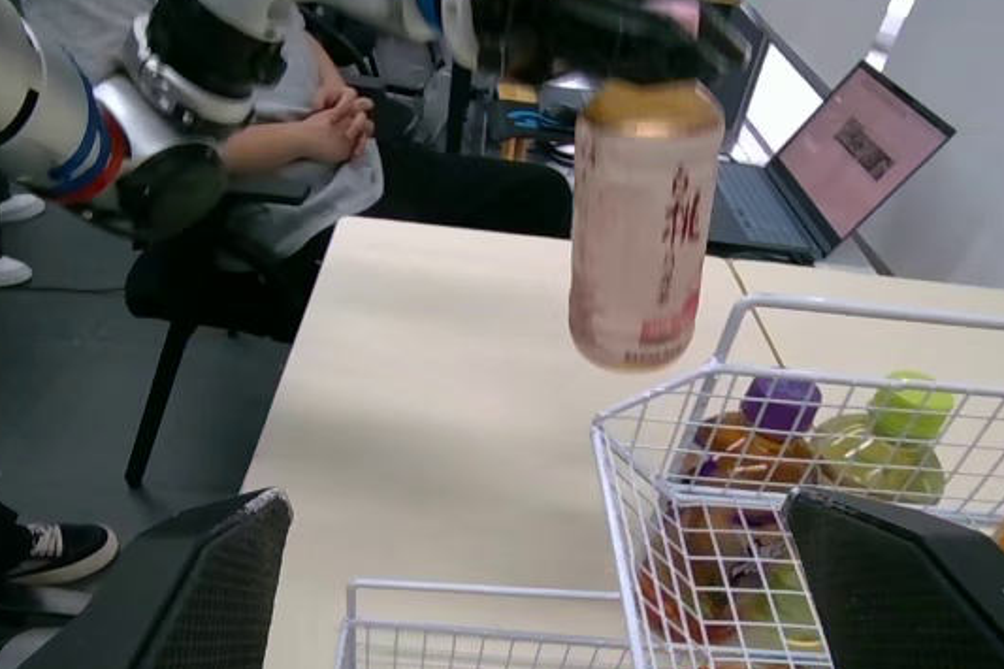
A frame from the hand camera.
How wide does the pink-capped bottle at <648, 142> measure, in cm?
5.5 centimetres
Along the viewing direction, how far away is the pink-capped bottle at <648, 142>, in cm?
28.2 centimetres
